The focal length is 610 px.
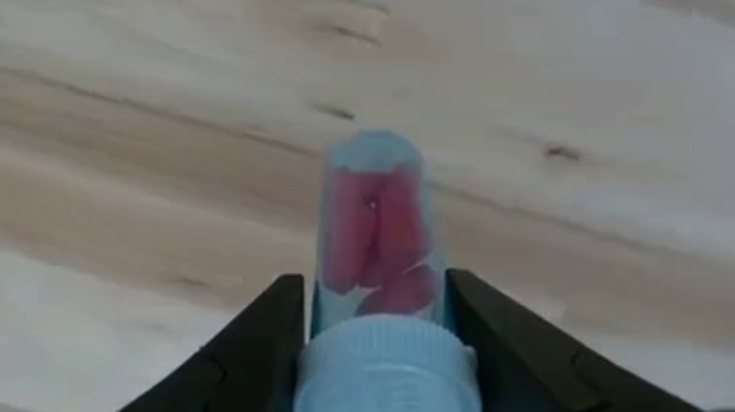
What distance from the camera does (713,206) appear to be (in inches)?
8.62

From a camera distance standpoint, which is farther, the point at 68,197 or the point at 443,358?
the point at 68,197

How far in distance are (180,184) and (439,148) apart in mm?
93

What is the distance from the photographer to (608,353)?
0.248 metres

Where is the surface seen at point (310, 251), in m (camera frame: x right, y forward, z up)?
(-0.022, 0.229, -0.017)

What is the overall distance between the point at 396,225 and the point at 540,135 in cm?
11.9

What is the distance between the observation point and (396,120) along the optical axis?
0.674ft

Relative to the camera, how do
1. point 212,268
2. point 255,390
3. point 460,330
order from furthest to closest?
1. point 212,268
2. point 460,330
3. point 255,390

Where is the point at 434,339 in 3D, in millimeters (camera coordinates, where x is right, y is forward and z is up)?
(8, 81, -17)

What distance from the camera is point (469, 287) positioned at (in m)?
0.098

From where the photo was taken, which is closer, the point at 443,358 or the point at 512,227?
the point at 443,358

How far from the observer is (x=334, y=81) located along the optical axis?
0.199m

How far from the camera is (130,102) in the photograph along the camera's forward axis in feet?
0.664

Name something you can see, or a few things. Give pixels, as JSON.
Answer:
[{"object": "small clear bottle", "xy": [379, 261]}]

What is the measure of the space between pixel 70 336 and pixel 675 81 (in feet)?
0.813

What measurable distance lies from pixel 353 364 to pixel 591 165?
158 mm

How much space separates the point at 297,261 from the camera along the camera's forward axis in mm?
231

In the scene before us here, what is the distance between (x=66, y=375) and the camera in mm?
258
